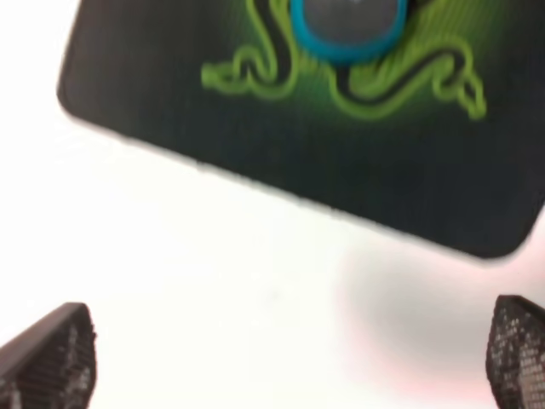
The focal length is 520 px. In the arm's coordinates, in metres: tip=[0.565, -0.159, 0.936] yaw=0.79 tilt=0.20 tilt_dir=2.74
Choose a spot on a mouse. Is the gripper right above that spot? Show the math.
Mouse: at (343, 31)
Going straight down, the gripper lands at: (292, 192)
Offset right in the picture ≈ 0.023 m
Offset up in the picture ≈ 0.083 m
Picture right, in the arm's axes = (cos(yaw), sin(yaw)) = (cos(0.79), sin(0.79)) = (0.704, 0.710)
Picture up, in the arm's axes = (-sin(yaw), cos(yaw)) = (-0.710, 0.704)
Move = offset right * picture right + offset up * picture up = 0.023 * (0.704, 0.710) + 0.083 * (-0.710, 0.704) = (-0.043, 0.075) m
Target = tip + move = (0.565, -0.159) + (-0.043, 0.075) = (0.522, -0.084) m
Length of the move = sqrt((-0.043)^2 + 0.075^2) = 0.086 m
Lined up (within 0.02 m)? 0.086 >= 0.02, so no
